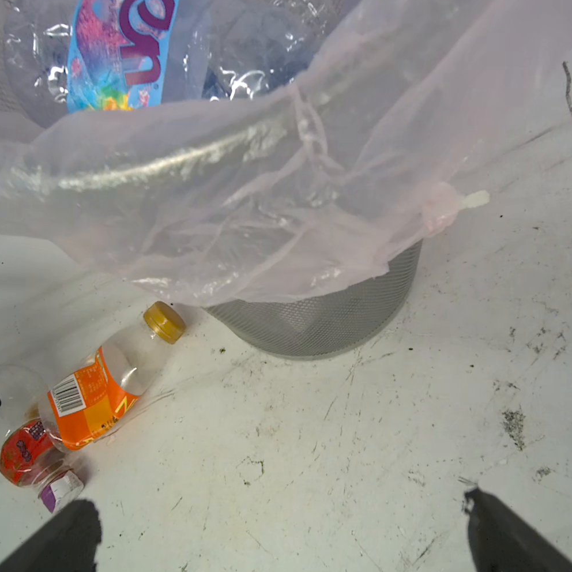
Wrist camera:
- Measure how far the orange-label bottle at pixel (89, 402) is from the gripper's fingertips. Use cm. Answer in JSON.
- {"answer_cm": 33.9}
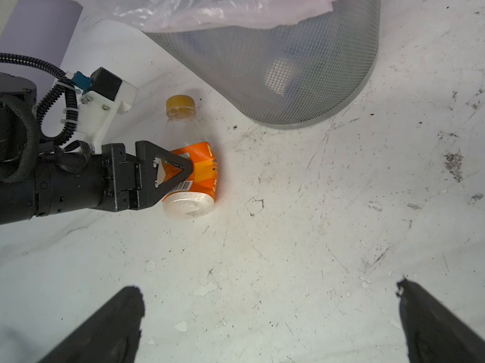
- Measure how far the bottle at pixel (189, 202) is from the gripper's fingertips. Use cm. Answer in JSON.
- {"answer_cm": 26.4}
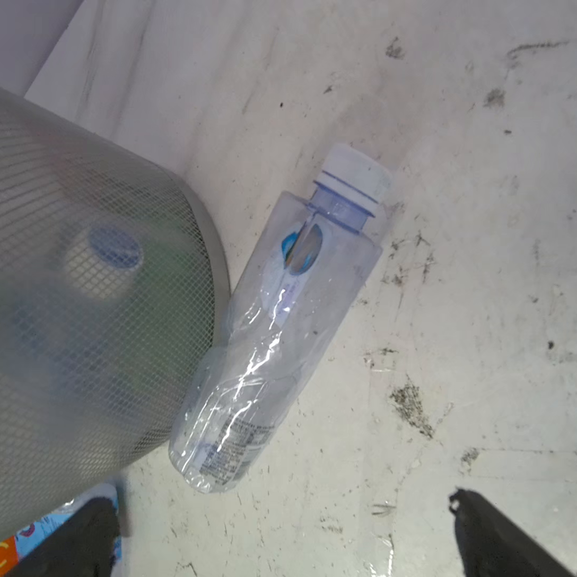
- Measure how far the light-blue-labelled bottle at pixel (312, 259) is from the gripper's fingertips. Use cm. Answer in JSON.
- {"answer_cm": 10.0}
